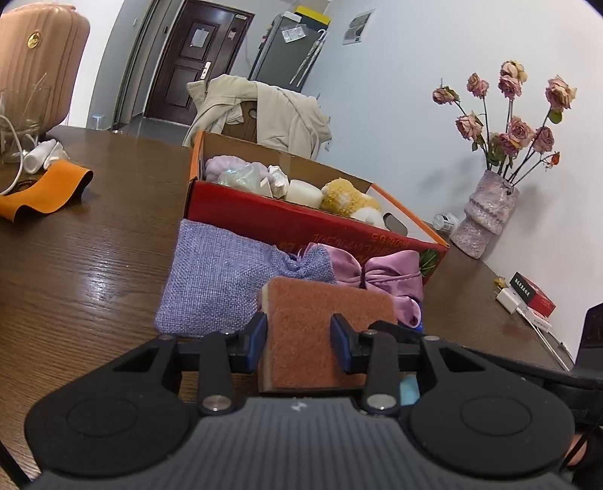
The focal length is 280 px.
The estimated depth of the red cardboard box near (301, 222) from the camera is 245 mm.
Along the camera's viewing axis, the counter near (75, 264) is 160 mm out.
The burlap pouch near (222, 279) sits 175 mm from the camera.
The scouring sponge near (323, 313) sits 154 mm from the camera.
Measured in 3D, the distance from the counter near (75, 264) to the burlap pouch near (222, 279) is 119 mm.
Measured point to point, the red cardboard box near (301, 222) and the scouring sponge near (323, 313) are 109 mm apart.
